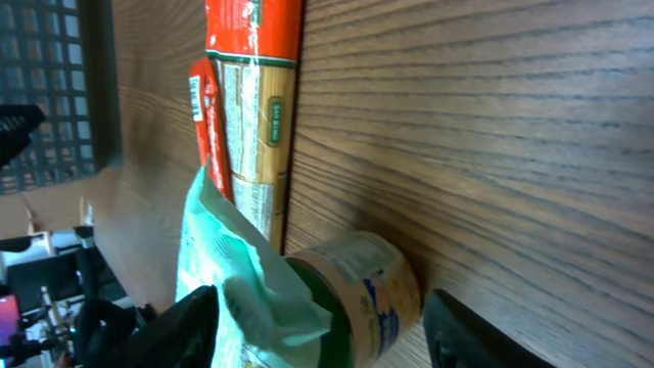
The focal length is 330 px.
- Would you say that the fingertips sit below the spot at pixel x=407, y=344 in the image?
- No.
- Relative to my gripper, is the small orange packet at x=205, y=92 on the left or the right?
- Hmm, left.
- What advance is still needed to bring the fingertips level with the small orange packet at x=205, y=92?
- About 16.8 cm along the axis.
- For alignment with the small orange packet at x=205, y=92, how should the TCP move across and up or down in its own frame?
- You'd move 8.5 cm to the left and 3.2 cm up.
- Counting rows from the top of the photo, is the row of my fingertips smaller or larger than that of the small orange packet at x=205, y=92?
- The row number is larger for the fingertips.
